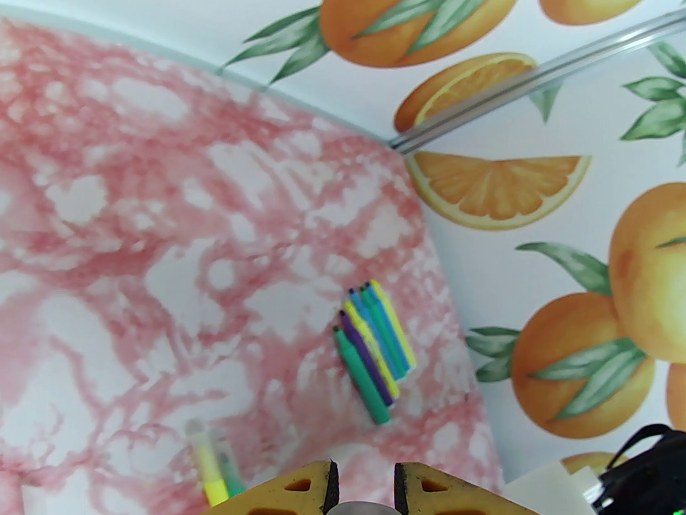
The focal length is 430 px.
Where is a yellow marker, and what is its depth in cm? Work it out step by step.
Pixel: (360, 325)
Edge pixels: (347, 302), (399, 396)
Size in pixels = sqrt((399 - 347)^2 + (396 - 302)^2) = 107 px
True size ≈ 12.2 cm
Distance = focal length * true size / size in pixels = 430 * 12.2 / 107 = 49.0 cm
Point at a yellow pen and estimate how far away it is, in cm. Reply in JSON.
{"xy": [205, 459], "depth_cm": 24.9}
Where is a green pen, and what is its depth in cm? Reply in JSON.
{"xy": [357, 372], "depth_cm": 42.4}
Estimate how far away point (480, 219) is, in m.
0.742
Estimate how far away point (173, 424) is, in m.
0.250
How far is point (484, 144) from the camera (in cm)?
73.2
